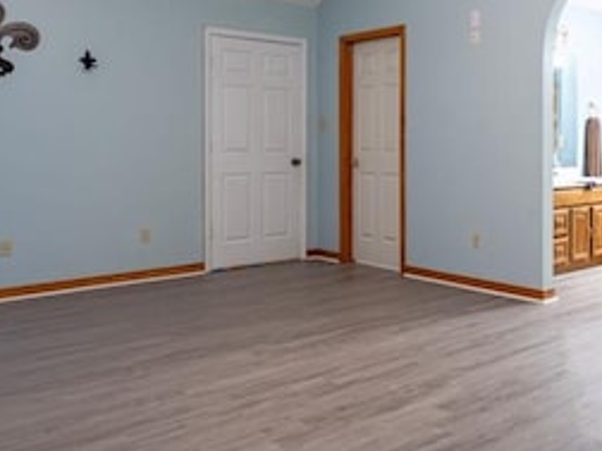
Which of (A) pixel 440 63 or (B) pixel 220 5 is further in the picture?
(B) pixel 220 5

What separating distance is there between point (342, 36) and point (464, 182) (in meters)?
2.09

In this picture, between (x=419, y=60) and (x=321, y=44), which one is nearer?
(x=419, y=60)

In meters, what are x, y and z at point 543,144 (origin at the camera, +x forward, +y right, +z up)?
(4.39, 1.66, 0.55)

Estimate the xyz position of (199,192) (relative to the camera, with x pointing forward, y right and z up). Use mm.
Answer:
(6260, -818, 322)

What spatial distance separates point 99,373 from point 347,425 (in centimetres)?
145

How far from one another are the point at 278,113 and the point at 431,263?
7.19 ft

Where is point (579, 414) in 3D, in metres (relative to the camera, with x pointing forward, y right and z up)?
(2.72, 1.15, -0.78)

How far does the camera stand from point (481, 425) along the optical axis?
106 inches

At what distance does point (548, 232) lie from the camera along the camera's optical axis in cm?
450

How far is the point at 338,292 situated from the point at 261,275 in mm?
1037

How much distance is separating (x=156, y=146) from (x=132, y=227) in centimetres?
69

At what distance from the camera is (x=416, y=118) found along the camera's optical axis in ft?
17.9

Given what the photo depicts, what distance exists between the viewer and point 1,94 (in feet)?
17.8

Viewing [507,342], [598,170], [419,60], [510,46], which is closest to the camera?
[507,342]

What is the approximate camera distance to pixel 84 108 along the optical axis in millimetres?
5712

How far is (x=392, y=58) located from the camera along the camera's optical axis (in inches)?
229

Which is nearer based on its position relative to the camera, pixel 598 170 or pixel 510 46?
pixel 510 46

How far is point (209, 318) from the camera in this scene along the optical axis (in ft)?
15.4

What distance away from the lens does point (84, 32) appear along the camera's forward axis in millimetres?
5650

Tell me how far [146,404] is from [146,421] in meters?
0.19

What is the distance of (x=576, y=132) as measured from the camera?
675cm

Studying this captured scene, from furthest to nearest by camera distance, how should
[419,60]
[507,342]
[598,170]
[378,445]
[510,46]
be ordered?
1. [598,170]
2. [419,60]
3. [510,46]
4. [507,342]
5. [378,445]
